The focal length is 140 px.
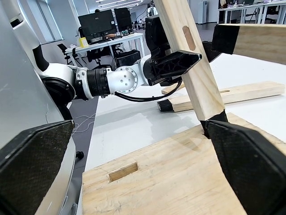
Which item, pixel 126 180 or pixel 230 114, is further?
pixel 230 114

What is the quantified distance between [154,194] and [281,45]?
162mm

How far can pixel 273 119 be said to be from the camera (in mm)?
221

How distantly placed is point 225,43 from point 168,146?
0.132m

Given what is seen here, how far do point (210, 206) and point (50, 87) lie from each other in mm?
296

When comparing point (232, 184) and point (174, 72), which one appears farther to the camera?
point (174, 72)

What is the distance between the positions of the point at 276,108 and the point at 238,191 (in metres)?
0.268

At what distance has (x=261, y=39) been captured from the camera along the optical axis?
0.106 m

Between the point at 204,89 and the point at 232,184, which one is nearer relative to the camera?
the point at 232,184

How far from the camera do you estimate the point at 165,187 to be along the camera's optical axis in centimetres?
14.1

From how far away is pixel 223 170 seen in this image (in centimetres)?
7.7

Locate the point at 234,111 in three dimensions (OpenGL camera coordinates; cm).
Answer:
(17.6, 1.0, -25.6)

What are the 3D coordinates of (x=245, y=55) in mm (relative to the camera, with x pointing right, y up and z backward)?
(94, 54, -122)

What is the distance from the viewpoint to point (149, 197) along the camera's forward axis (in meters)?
0.135

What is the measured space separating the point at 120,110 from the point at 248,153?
0.310m

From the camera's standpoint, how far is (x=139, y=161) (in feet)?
0.569

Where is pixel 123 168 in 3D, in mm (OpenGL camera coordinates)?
(-23, -65, -171)

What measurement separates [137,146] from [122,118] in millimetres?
105

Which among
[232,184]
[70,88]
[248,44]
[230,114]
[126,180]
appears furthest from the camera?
[70,88]

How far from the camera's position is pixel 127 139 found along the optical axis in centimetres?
25.4

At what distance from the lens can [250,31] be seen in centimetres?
11.2

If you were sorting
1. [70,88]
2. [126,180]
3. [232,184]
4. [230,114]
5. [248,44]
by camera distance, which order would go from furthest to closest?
[70,88] > [230,114] > [126,180] > [248,44] > [232,184]

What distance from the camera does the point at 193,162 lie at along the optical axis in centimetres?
15.8
